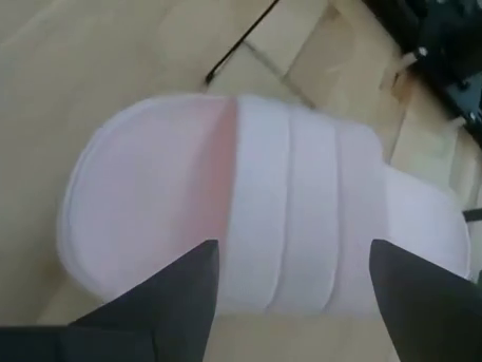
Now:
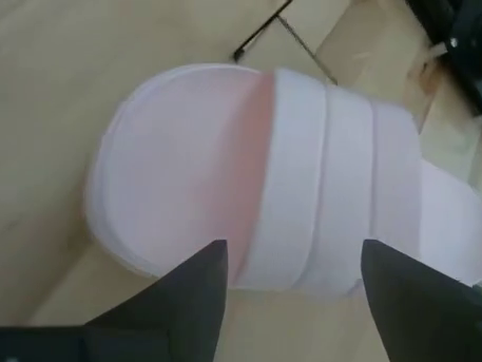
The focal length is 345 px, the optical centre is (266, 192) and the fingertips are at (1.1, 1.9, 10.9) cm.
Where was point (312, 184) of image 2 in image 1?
[279, 201]
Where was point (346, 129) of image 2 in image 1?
[310, 150]
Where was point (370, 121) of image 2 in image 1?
[334, 141]
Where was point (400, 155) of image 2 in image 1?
[366, 171]
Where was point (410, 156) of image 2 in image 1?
[375, 168]
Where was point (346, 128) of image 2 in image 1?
[310, 149]
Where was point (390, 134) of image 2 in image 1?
[355, 151]
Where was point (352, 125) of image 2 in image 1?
[316, 145]
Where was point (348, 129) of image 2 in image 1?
[312, 150]
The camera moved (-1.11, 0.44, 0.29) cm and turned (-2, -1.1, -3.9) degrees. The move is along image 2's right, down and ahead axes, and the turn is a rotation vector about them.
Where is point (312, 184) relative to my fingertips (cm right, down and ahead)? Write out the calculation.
In image 1: (279, 201)
Lens distortion: small
Without the rotation = (279, 201) rotated by (2, 1.1, 3.9) degrees = (285, 190)
Disparity in x = 285 − 312 = -27 px
Pixels from centre = 285 − 266 = 19 px
Depth = (focal length × move right − pixels from centre × move ahead) / disparity = (345 × (-1.11) − 19 × 0.29) / (-27) = (-382.95 − 5.51) / (-27) = -388.46 / (-27) = 14.4 cm
Right of the camera = (x − centre x) × depth / focal length = (312 − 266) × 14.4 / 345 = 1.9 cm
Down from the camera = (y − centre y) × depth / focal length = (184 − 192) × 14.4 / 345 = -0.3 cm
Offset = (right, down, depth) − fingertips = (1.9, -0.3, 14.4) − (1.1, 1.9, 10.9) = (0.8, -2.2, 3.5) cm
Between the fingers? no
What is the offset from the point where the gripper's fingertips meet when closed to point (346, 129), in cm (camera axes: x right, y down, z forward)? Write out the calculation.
In image 1: (310, 150)
Lens distortion: small
Without the rotation = (310, 150) rotated by (2, 1.1, 3.9) degrees = (320, 141)
Disparity in x = 320 − 346 = -26 px
Pixels from centre = 320 − 266 = 54 px
Depth = (focal length × move right − pixels from centre × move ahead) / disparity = (345 × (-1.11) − 54 × 0.29) / (-26) = (-382.95 − 15.66) / (-26) = -398.61 / (-26) = 15.3 cm
Right of the camera = (x − centre x) × depth / focal length = (346 − 266) × 15.3 / 345 = 3.5 cm
Down from the camera = (y − centre y) × depth / focal length = (129 − 192) × 15.3 / 345 = -2.8 cm
Offset = (right, down, depth) − fingertips = (3.5, -2.8, 15.3) − (1.1, 1.9, 10.9) = (2.4, -4.7, 4.4) cm
Between the fingers? no
